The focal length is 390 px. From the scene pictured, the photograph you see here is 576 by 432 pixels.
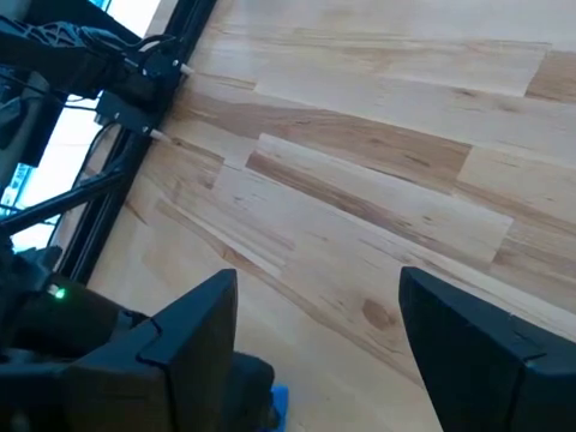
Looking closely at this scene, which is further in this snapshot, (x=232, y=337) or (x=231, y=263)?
(x=231, y=263)

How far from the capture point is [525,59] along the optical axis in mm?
296

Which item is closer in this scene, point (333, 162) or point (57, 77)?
point (333, 162)

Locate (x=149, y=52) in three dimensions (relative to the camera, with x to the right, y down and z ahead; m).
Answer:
(-0.207, -0.245, 0.579)

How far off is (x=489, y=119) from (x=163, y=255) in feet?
1.298

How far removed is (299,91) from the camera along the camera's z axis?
432 mm

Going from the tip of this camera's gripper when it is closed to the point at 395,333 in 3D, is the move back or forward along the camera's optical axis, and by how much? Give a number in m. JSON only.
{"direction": "forward", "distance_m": 0.191}

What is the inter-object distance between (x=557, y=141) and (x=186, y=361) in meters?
0.296

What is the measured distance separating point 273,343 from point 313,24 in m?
0.351

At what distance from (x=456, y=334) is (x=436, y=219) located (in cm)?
24.4

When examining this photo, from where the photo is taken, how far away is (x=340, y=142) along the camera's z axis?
14.96 inches

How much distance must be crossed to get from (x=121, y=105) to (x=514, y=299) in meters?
0.599

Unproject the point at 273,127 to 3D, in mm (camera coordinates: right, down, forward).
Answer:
(-17, -100, 443)

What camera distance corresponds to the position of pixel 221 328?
0.088 m

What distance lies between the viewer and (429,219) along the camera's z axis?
0.308 m

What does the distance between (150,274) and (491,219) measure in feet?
1.334

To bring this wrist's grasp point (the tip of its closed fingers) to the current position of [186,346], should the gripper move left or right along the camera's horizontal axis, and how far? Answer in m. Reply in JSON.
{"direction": "left", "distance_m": 0.028}

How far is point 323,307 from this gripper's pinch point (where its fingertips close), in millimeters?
244

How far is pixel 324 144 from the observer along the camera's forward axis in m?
0.392

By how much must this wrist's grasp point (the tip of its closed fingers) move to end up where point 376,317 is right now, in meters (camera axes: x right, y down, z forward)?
(0.061, 0.062, 0.203)

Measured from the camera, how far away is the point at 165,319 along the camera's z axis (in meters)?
0.075

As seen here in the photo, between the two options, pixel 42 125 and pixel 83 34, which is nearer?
pixel 83 34

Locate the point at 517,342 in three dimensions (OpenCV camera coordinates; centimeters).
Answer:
(3.8, 2.1, 6.4)

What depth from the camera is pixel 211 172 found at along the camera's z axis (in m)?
0.490

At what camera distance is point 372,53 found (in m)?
0.384

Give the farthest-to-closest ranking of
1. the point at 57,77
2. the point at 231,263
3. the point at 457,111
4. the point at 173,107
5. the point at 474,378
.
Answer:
1. the point at 173,107
2. the point at 57,77
3. the point at 231,263
4. the point at 457,111
5. the point at 474,378

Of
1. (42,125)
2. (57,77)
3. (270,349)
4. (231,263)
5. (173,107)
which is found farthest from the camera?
(42,125)
